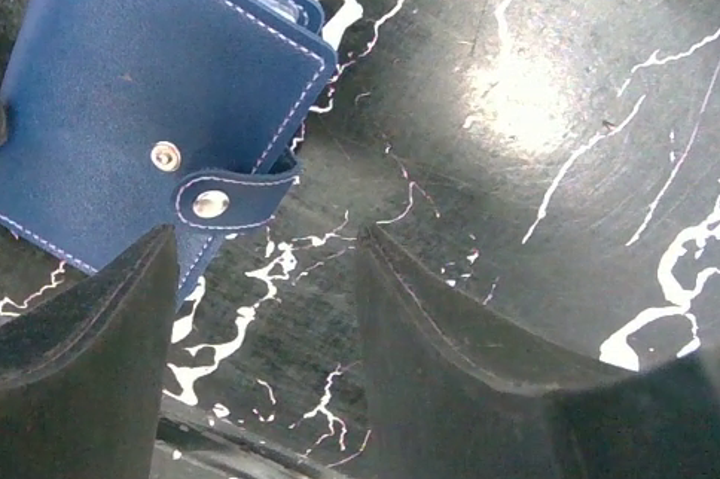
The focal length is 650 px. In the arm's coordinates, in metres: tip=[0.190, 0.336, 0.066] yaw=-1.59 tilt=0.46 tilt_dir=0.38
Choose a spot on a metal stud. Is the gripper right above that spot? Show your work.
Metal stud: pixel (211, 203)
Where the gripper would land: (256, 185)
Offset right in the image ≈ -0.011 m
Offset up in the image ≈ -0.003 m
Image right, in the arm's axes = (cos(yaw), sin(yaw)) = (cos(-1.59), sin(-1.59)) = (-0.019, -1.000)
Image up, in the arm's axes = (-sin(yaw), cos(yaw)) = (1.000, -0.019)
Move = offset right × image right + offset up × image up = -0.011 × (-0.019, -1.000) + (-0.003) × (1.000, -0.019) = (-0.003, 0.011) m
Goal = tip + move = (0.190, 0.336) + (-0.003, 0.011) = (0.187, 0.347) m
Length of the move = √((-0.003)² + 0.011²) = 0.011 m
Lined up (within 0.02 m)? 0.011 < 0.02, so yes
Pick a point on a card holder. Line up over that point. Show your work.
Card holder: pixel (171, 66)
Where the gripper would land: (256, 185)
Offset right in the image ≈ -0.023 m
Offset up in the image ≈ 0.029 m
Image right, in the arm's axes = (cos(yaw), sin(yaw)) = (cos(-1.59), sin(-1.59)) = (-0.019, -1.000)
Image up, in the arm's axes = (-sin(yaw), cos(yaw)) = (1.000, -0.019)
Move = offset right × image right + offset up × image up = -0.023 × (-0.019, -1.000) + 0.029 × (1.000, -0.019) = (0.029, 0.022) m
Goal = tip + move = (0.190, 0.336) + (0.029, 0.022) = (0.219, 0.358) m
Length of the move = √(0.029² + 0.022²) = 0.036 m
Already lined up (within 0.02 m)? 0.036 ≥ 0.02, so no
